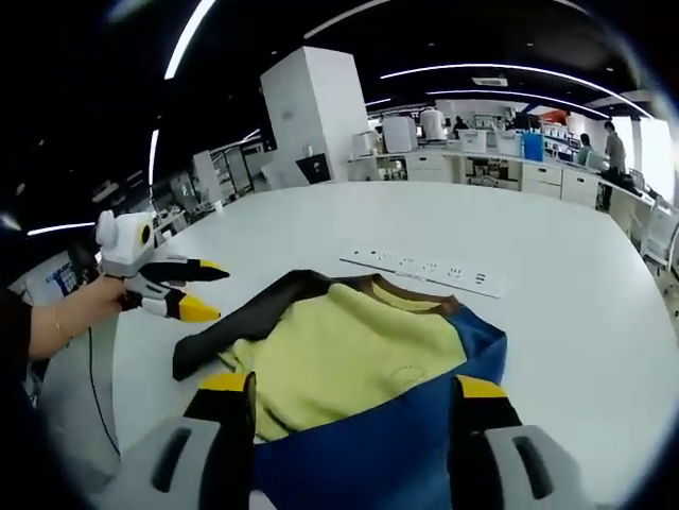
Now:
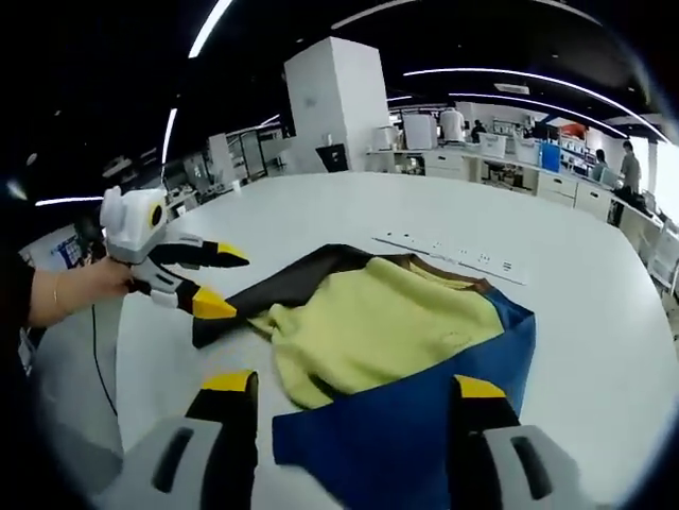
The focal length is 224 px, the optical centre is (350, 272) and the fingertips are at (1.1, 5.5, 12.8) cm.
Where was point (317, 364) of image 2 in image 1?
[271, 403]
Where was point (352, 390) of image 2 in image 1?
[304, 427]
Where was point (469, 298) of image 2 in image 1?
[430, 322]
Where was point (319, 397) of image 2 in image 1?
[277, 432]
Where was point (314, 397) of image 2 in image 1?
[272, 432]
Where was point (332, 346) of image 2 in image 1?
[287, 384]
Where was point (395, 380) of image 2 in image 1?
[345, 417]
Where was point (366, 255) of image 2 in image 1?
[327, 281]
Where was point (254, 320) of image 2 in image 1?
[222, 354]
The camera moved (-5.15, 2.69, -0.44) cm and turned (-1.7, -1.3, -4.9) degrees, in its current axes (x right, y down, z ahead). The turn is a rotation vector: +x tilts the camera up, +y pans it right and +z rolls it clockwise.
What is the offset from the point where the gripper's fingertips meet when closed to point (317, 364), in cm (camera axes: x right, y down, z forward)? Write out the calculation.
In image 1: (271, 403)
Lens distortion: too large to triangulate
Depth by eye ≈ 17.9 cm
Right of the camera ≈ -2.8 cm
Down from the camera ≈ 7.9 cm
Offset = (right, down, depth) - fingertips = (-2.8, 7.9, 17.9) - (1.1, 5.5, 12.8) = (-3.9, 2.4, 5.1) cm
Would the fingertips close on that exact spot? no
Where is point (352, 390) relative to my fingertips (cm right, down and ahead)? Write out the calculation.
In image 1: (304, 427)
Lens distortion: too large to triangulate
Depth by eye ≈ 16.1 cm
Right of the camera ≈ 0.2 cm
Down from the camera ≈ 9.4 cm
Offset = (right, down, depth) - fingertips = (0.2, 9.4, 16.1) - (1.1, 5.5, 12.8) = (-0.9, 3.9, 3.3) cm
Would the fingertips close on that exact spot? no
